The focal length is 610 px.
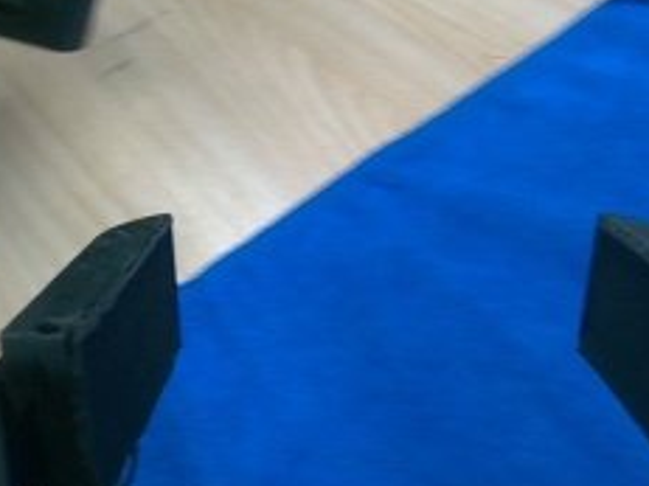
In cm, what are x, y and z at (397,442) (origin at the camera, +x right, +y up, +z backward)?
(2.0, -5.5, -17.3)

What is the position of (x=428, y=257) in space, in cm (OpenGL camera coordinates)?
(3.4, -0.5, -20.3)

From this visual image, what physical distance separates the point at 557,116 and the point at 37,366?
21.0 centimetres

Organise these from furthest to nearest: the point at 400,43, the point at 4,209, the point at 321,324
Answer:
the point at 400,43 → the point at 4,209 → the point at 321,324

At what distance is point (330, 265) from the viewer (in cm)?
20.5

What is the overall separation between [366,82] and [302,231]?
7.7 centimetres

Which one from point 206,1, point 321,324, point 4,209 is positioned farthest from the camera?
point 206,1

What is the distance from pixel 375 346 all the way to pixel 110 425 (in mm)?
122

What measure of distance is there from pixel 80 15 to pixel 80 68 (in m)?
0.11

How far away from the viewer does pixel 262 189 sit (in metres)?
0.23

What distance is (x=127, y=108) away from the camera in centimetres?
26.1

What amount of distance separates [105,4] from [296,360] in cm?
22.1

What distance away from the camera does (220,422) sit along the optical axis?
181mm

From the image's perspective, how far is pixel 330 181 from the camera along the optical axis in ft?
0.74

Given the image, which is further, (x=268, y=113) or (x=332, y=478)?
(x=268, y=113)

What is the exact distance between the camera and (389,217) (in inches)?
8.36

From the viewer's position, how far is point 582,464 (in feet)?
0.54

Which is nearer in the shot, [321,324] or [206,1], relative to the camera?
[321,324]

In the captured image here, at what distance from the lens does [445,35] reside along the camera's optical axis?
26.3 centimetres

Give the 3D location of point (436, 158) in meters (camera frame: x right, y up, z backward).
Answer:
(0.041, 0.031, -0.224)

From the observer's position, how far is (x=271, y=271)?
207mm

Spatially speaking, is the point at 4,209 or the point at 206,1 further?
the point at 206,1

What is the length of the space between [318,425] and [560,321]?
0.08m
